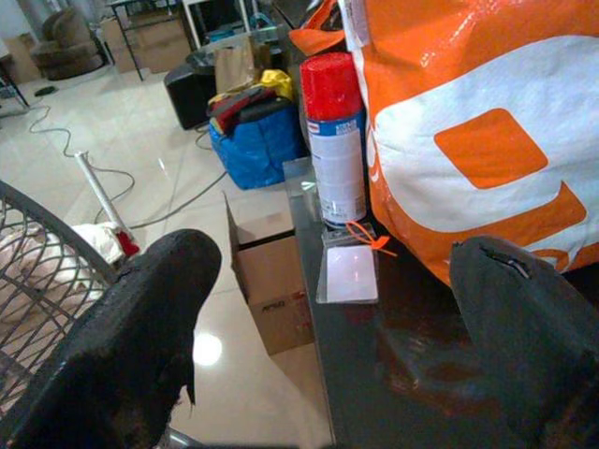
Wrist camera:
**Could you estimate how far the small cardboard box near x=272, y=271 is from the camera? No need to be exact. Use a full sentence.**
The small cardboard box near x=272, y=271 is at a depth of 900 millimeters.

**Tell me the distance between the camera and the red cap near x=331, y=87. No need to be exact. Use a full sentence.**
The camera is separated from the red cap near x=331, y=87 by 353 millimeters.

**Give me the range from the camera to the spot at x=536, y=405. No need to be exact. Use a full sentence.**
The spot at x=536, y=405 appears at a camera distance of 67 millimeters.

